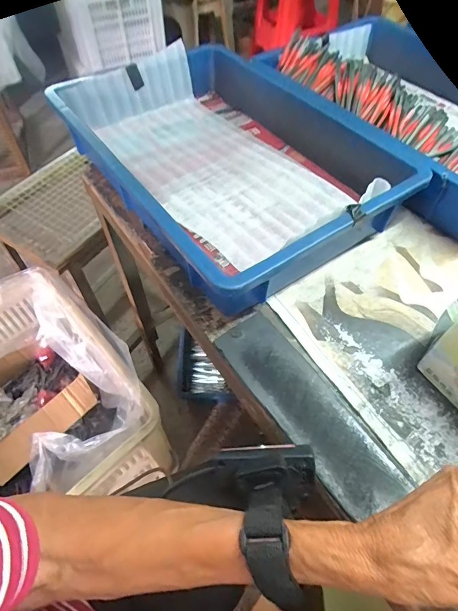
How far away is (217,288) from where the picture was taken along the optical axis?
320 mm

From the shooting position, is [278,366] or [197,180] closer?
[278,366]

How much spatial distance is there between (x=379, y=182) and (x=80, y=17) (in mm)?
1266

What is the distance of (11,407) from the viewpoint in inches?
31.13

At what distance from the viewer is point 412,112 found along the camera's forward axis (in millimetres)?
493

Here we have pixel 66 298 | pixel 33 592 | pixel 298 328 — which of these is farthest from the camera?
pixel 66 298

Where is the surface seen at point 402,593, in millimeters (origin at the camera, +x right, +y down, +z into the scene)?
(86, 143, 190)

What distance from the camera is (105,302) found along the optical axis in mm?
1151

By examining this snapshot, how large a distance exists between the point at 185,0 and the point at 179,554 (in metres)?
1.820

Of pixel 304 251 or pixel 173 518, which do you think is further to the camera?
pixel 304 251

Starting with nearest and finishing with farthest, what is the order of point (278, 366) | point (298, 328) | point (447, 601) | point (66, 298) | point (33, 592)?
1. point (447, 601)
2. point (33, 592)
3. point (278, 366)
4. point (298, 328)
5. point (66, 298)

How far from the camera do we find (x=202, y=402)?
3.085 ft

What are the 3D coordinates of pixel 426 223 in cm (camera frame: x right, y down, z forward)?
(24.4, -10.1, 47.1)

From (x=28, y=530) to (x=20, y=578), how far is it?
0.023 metres

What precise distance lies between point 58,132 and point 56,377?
3.484 feet

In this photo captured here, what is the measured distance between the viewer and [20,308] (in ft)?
2.649

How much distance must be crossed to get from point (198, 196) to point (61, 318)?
407 mm

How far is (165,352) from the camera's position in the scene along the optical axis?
1100mm

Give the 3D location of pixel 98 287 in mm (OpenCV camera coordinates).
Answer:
(-376, -51, 1094)

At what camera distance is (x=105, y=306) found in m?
1.166

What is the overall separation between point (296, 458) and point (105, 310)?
1018 millimetres

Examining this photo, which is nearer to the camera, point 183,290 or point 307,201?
point 183,290

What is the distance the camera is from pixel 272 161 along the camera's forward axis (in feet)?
1.732
